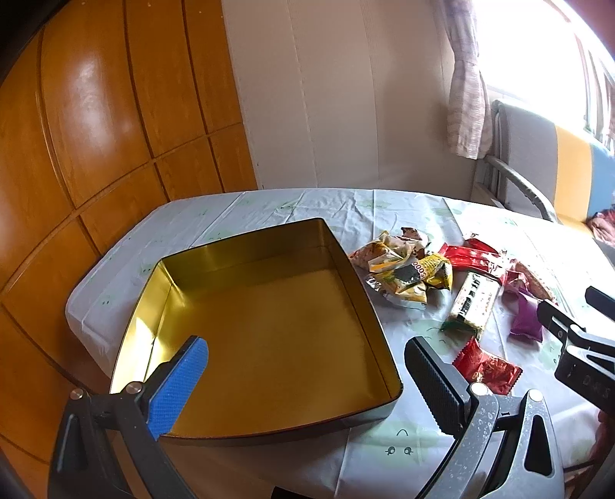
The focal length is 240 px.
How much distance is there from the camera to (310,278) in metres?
0.311

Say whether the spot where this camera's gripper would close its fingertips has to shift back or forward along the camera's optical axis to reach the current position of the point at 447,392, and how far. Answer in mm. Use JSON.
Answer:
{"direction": "back", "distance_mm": 67}

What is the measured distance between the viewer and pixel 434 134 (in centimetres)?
104.7

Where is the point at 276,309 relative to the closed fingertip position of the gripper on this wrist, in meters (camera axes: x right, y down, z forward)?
(-0.034, 0.016, 0.149)

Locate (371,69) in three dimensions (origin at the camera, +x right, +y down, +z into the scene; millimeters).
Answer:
(370, -1102, 929)

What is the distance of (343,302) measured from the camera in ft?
0.891

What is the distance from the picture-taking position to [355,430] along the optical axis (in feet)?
0.523

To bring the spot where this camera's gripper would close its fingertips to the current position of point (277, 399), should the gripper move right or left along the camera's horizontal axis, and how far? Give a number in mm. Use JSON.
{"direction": "left", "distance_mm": 26}

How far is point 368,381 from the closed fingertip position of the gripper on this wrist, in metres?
0.112

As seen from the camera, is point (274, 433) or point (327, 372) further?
point (327, 372)

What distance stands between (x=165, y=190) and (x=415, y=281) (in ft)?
3.332

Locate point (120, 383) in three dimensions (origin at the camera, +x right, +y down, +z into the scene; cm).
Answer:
(-21.4, 13.5, 18.5)

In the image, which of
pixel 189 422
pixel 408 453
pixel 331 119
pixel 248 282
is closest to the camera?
pixel 408 453

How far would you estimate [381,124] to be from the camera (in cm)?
112.6

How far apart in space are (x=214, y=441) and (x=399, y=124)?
1478 mm

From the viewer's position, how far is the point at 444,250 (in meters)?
0.302

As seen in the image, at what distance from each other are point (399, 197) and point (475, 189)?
3.489 ft

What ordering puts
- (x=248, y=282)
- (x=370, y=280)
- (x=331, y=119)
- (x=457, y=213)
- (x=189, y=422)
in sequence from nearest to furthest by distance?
(x=189, y=422) → (x=370, y=280) → (x=248, y=282) → (x=457, y=213) → (x=331, y=119)

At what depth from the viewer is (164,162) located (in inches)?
32.28

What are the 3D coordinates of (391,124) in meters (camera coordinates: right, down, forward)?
(0.490, -0.815, 1.106)

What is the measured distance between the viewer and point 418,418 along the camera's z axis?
15.4 cm

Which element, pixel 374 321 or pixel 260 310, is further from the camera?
pixel 260 310

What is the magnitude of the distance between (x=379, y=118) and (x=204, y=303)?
133.0cm

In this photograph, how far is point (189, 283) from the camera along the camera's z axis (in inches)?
13.48

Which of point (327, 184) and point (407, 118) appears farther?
point (327, 184)

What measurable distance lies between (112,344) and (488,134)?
5.194ft

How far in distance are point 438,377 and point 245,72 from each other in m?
1.698
